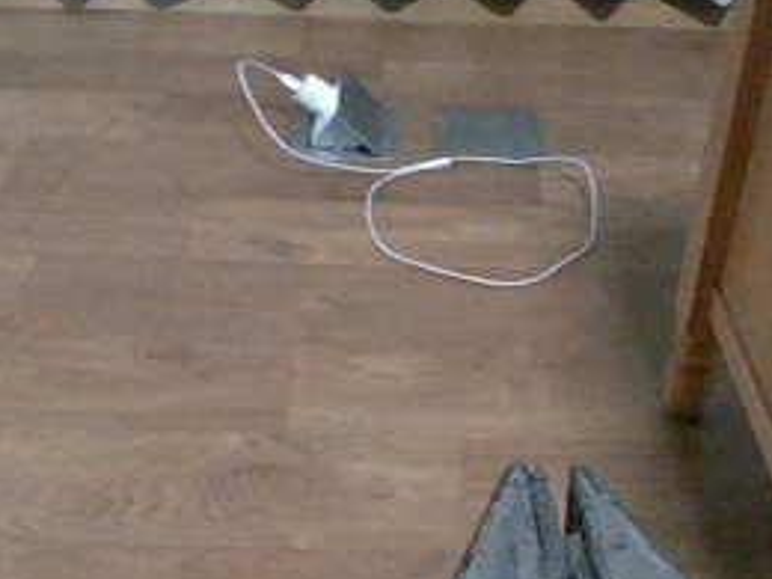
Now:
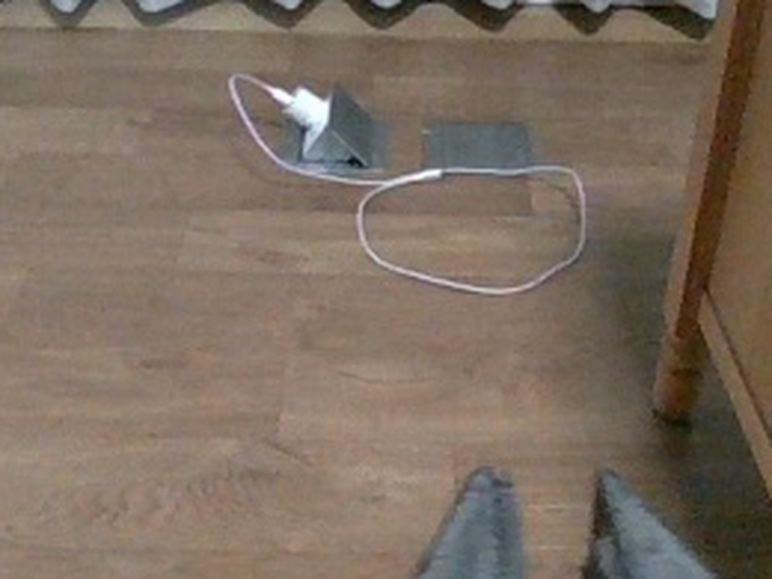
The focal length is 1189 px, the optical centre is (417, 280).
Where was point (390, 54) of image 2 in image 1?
[400, 39]
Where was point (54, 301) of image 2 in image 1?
[61, 290]
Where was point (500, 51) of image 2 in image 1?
[510, 37]
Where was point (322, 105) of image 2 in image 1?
[331, 91]
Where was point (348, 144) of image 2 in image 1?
[357, 131]
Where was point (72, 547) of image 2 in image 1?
[78, 542]
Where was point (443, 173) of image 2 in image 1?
[453, 162]
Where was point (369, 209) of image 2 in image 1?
[378, 198]
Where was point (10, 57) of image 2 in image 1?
[17, 40]
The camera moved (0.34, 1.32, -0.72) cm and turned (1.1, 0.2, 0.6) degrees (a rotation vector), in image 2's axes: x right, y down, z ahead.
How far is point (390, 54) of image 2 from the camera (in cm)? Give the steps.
Same point in image 1: (400, 39)
Lens distortion: small
With the camera's turn undone = (400, 39) rotated by (-1.1, -0.2, -0.6) degrees = (394, 63)
Disparity in y = 63 - 54 = 9 px, too small to triangulate
Depth by eye ≈ 156.4 cm
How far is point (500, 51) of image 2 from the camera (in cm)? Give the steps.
Same point in image 1: (510, 37)
Lens distortion: small
With the camera's turn undone = (510, 37) rotated by (-1.1, -0.2, -0.6) degrees = (503, 60)
Disparity in y = 60 - 51 = 9 px, too small to triangulate
Depth by eye ≈ 159.1 cm
